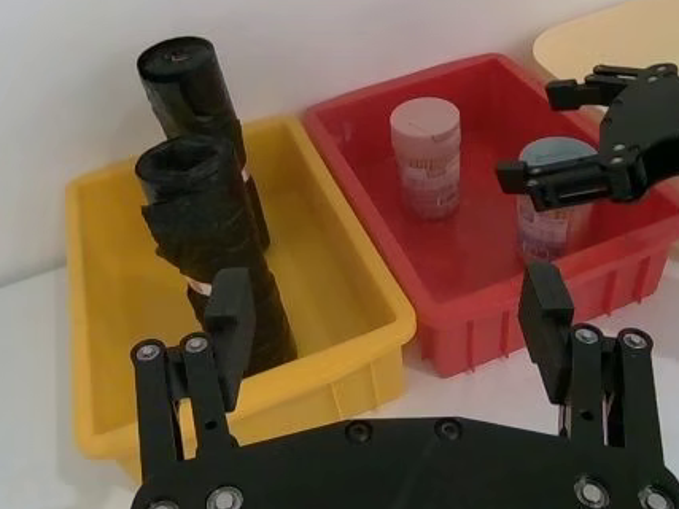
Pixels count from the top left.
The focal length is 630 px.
What depth would a depth sensor at the camera report for the spot at column 495, row 70 (centimetres)? Leave out the unit.
52.6

How much distance lies between the spot at column 218, row 123 and the spot at column 495, row 70, point to point (centimetres)? Leave out the unit.
25.7

The spot at column 287, row 123 or the spot at column 86, row 18, which one's closer?
spot at column 86, row 18

Need depth of the spot at column 258, row 501 from the camera. Answer in centimetres. Leave out the unit.
10.9

